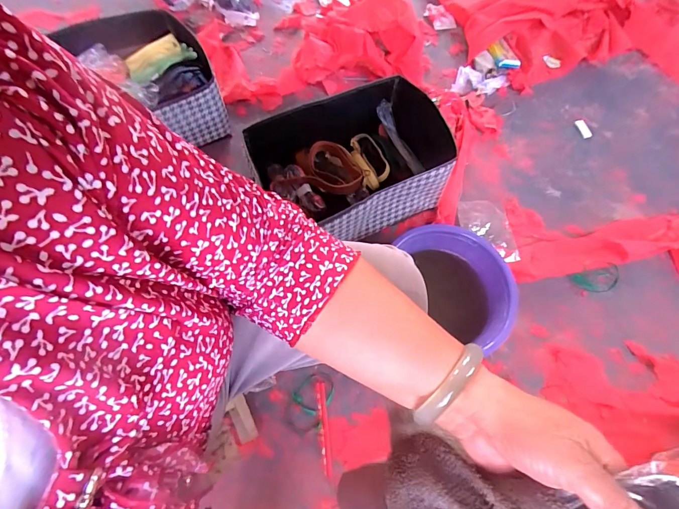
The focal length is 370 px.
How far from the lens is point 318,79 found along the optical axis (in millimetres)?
1124

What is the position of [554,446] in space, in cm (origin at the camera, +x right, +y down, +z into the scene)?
(13.4, 11.9, 22.9)

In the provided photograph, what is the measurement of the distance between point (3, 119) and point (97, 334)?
11.1 cm

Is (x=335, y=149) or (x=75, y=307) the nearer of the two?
(x=75, y=307)

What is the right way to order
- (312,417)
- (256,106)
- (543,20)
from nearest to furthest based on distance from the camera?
(312,417) < (256,106) < (543,20)

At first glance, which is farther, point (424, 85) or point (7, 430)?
point (424, 85)

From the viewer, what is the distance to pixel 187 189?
9.10 inches

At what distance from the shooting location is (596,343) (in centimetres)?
85.5

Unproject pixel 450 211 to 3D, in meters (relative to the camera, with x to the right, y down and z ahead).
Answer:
(0.288, -0.112, 0.953)

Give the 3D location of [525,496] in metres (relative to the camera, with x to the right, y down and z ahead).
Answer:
(0.124, 0.161, 0.245)

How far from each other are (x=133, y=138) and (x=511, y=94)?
3.914 ft

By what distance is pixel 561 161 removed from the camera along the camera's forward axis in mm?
1045

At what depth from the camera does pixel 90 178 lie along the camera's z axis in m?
0.179

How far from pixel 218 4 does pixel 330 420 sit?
1406 millimetres

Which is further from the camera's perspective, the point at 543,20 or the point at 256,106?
the point at 543,20

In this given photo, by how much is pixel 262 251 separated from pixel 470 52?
120.3 cm

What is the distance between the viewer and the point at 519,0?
3.886 ft

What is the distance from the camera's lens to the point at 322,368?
2.613ft

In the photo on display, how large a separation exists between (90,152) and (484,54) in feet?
4.002

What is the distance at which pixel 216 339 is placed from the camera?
11.51 inches

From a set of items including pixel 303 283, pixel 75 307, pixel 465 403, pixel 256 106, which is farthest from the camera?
pixel 256 106

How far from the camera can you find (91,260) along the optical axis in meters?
0.188

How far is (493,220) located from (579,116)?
19.39 inches
